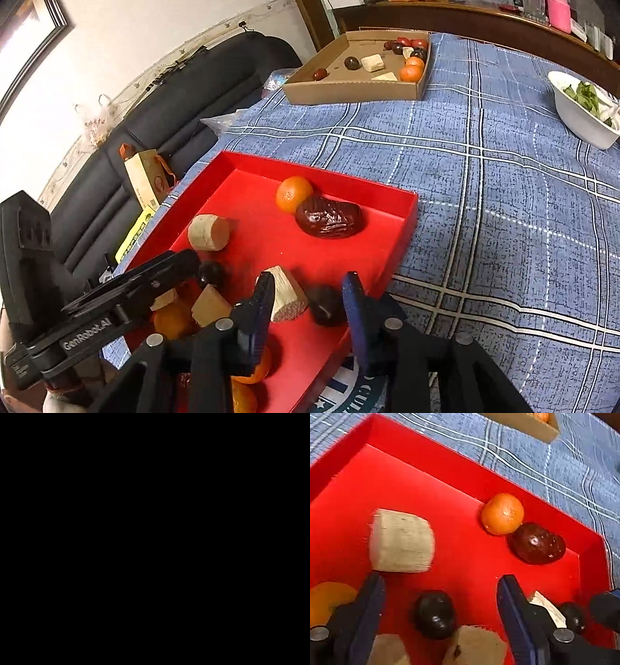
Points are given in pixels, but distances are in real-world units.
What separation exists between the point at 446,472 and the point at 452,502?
2.5 cm

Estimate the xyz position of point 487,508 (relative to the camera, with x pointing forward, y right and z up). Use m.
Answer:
(0.208, 0.017, 0.023)

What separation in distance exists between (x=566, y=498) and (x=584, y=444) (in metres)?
0.214

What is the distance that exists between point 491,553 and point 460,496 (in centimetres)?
5.5

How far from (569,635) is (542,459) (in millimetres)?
289

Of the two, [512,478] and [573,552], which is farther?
[512,478]

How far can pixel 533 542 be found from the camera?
0.670 feet

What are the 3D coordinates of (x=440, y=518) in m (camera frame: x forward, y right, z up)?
(0.207, -0.018, 0.015)

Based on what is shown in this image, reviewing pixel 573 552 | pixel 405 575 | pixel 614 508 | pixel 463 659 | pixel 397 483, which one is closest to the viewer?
pixel 463 659

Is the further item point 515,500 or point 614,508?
point 614,508

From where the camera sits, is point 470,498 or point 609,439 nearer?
point 470,498

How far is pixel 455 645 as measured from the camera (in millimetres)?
132

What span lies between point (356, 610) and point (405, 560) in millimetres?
63

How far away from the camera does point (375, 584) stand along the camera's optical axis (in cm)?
10.0

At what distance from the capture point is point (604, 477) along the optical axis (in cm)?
42.0

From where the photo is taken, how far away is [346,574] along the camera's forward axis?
14.9 cm

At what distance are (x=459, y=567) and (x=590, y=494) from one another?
0.253 metres

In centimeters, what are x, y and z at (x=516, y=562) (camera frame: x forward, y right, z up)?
(21.6, 4.0, -1.9)

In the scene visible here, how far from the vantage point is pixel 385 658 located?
0.099 metres

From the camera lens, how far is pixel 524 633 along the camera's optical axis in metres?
0.086

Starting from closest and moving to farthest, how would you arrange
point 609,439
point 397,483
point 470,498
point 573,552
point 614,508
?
point 397,483, point 470,498, point 573,552, point 614,508, point 609,439

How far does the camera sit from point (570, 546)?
0.827 feet

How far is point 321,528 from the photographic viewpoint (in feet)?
0.511
